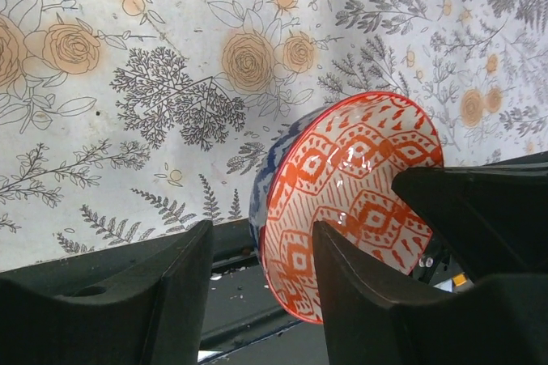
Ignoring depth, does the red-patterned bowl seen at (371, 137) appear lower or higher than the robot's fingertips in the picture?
The red-patterned bowl seen at (371, 137) is higher in the picture.
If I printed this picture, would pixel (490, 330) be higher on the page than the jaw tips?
No.
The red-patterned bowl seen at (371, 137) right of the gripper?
yes
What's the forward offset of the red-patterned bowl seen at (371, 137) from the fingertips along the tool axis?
About 2.1 in along the axis.
